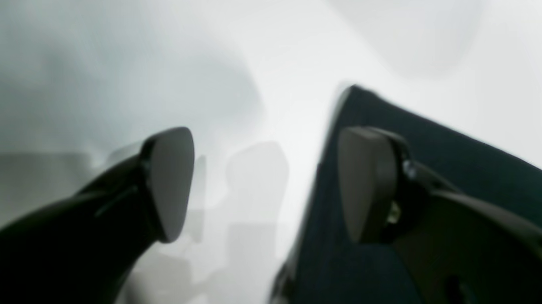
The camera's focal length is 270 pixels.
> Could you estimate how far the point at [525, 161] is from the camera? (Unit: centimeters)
19.1 cm
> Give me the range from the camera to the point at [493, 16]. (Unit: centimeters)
19.9 cm
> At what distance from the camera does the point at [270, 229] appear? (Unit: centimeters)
16.1 cm
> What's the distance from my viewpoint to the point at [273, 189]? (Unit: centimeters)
16.3 cm
